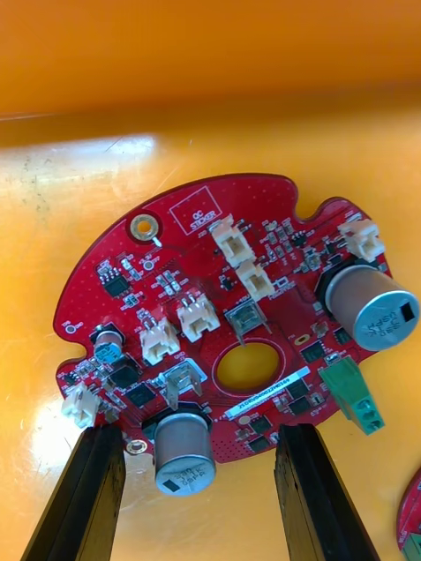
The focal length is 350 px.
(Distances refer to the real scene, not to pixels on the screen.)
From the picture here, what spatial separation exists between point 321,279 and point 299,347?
2.2 cm

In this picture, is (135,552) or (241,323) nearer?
(241,323)

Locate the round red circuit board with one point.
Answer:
(219, 326)

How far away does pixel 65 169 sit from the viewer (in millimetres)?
82

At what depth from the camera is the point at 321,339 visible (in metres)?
0.098

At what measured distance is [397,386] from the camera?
11.4 cm

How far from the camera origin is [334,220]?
3.25 inches

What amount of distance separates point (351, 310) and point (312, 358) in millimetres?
26

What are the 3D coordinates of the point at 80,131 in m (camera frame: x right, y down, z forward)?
(-0.031, -0.035, 0.080)

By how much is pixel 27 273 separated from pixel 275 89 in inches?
3.07

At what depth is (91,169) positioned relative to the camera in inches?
3.26

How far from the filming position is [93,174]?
0.273 ft

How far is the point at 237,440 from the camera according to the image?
112 mm

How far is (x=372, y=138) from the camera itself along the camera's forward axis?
0.285 feet

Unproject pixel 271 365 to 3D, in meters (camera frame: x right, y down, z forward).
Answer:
(0.018, 0.025, 0.102)

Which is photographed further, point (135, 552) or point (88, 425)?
point (135, 552)

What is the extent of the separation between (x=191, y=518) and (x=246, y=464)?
0.101 ft
